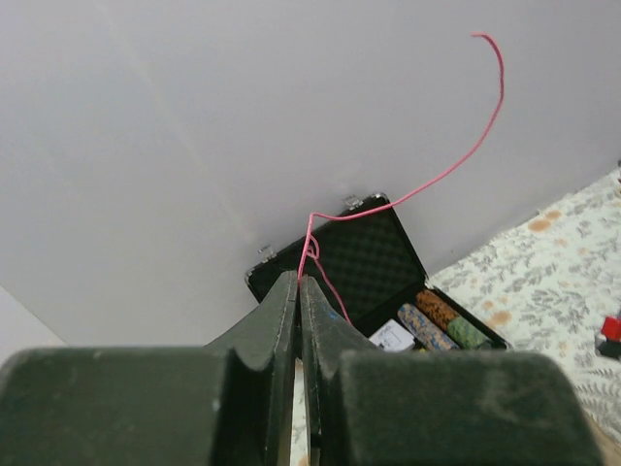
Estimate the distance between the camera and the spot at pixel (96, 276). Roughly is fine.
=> 662 mm
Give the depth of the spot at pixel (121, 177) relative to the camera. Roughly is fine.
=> 614 mm
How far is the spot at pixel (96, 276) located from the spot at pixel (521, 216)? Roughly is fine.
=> 864 mm
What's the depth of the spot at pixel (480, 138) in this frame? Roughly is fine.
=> 734 mm
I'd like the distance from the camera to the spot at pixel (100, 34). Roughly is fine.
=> 537 mm
